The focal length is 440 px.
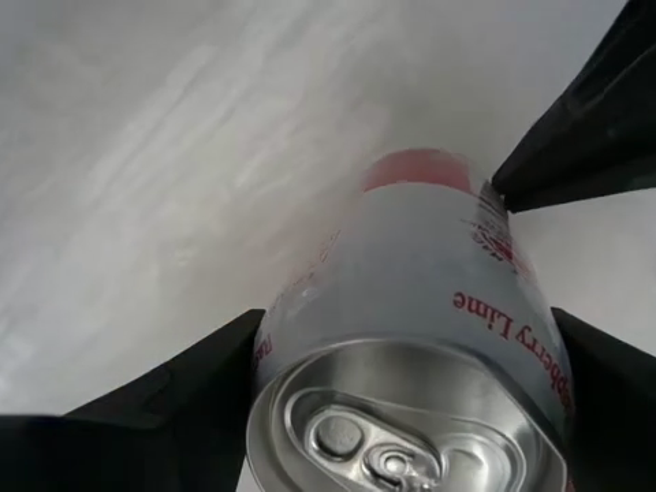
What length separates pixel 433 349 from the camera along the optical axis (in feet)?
0.251

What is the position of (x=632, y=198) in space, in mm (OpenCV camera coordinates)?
(174, -27, 245)

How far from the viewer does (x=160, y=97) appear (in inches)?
7.73

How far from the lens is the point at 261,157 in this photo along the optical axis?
20.6cm

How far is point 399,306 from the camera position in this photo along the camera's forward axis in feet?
0.268

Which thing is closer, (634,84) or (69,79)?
(634,84)

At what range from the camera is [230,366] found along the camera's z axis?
0.083 metres

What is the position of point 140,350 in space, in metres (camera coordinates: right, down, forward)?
(-0.085, 0.047, 0.202)

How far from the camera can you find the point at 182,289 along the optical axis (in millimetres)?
203

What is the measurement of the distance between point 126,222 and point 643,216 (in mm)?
275

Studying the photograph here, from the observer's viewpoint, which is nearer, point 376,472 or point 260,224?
point 376,472

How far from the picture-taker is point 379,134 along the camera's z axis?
0.215 m

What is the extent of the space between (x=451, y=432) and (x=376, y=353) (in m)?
0.023

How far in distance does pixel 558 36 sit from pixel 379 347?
0.229 metres

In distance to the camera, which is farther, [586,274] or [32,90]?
[586,274]

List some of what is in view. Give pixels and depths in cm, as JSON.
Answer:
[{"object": "white raspberry-lime can", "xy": [431, 328], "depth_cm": 7.8}]

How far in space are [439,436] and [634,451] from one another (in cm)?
3.3

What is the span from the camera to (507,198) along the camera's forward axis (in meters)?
0.160
